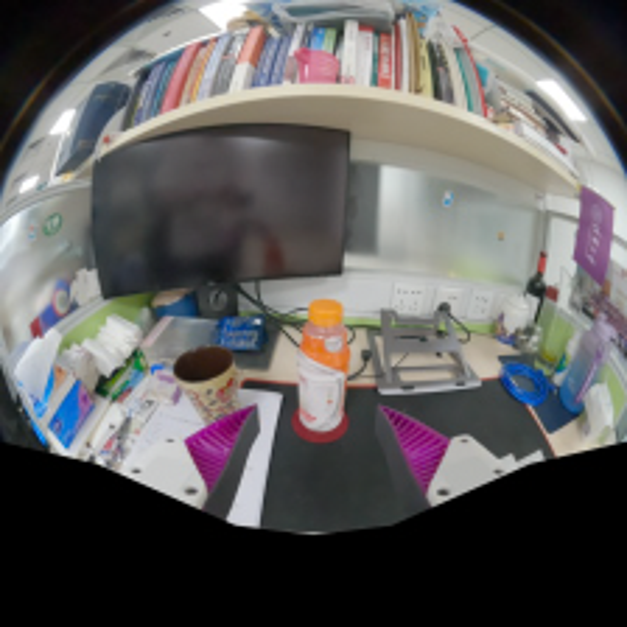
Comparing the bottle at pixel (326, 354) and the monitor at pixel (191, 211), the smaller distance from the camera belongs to the bottle.
